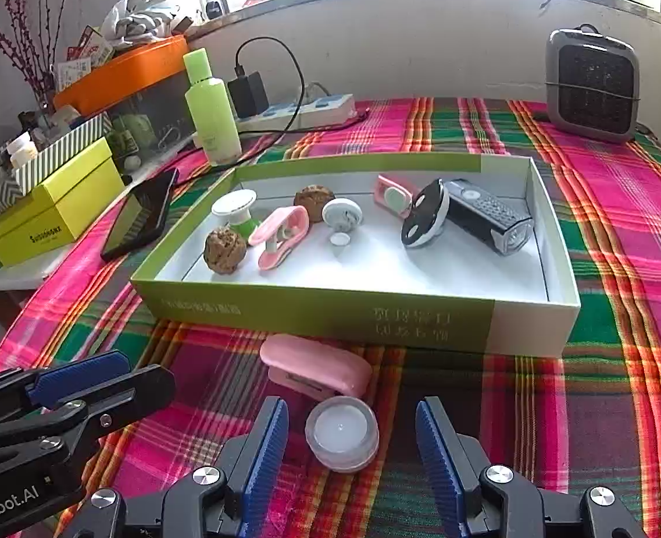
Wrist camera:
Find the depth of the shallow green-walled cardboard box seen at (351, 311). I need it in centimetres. 15.6 centimeters
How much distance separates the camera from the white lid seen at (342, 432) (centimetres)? 12.0 centimeters
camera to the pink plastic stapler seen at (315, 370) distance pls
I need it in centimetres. 13.9 centimeters
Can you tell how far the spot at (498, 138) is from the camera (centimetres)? 33.9 centimeters
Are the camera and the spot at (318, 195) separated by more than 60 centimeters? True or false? false
